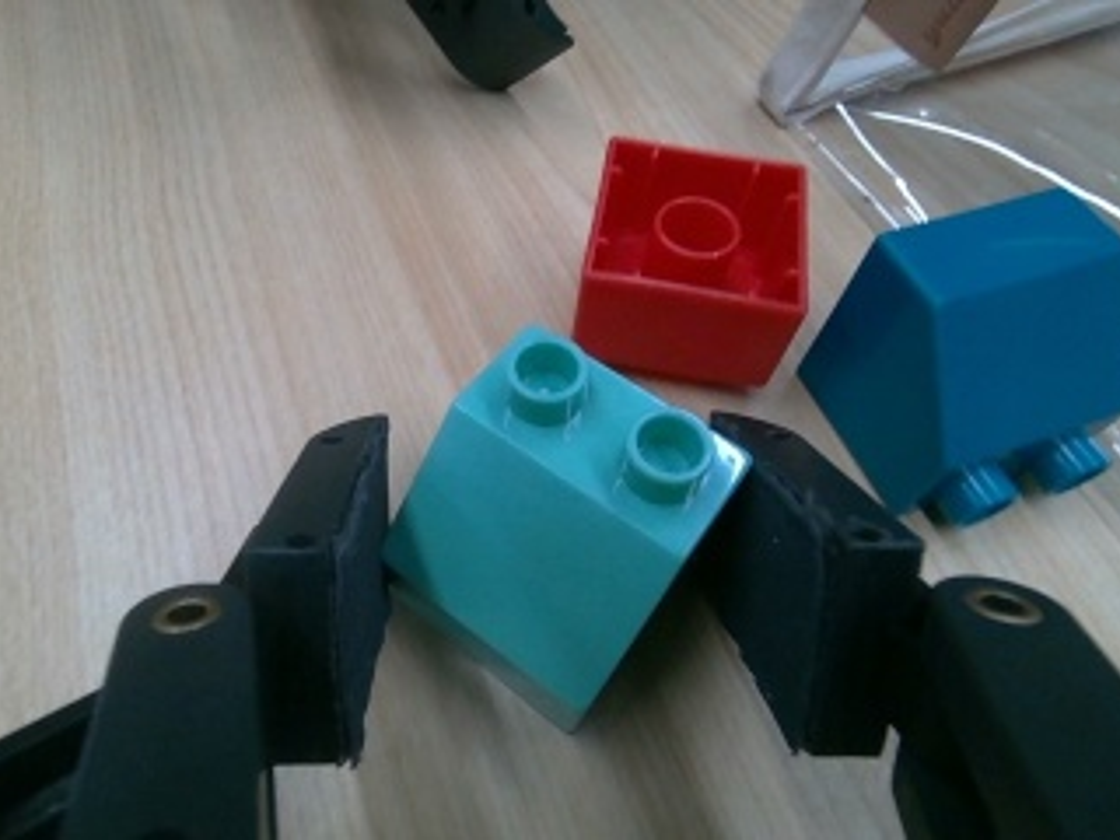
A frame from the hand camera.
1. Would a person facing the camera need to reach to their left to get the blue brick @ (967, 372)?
yes
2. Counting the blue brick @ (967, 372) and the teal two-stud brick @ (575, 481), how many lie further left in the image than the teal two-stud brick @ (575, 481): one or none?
none
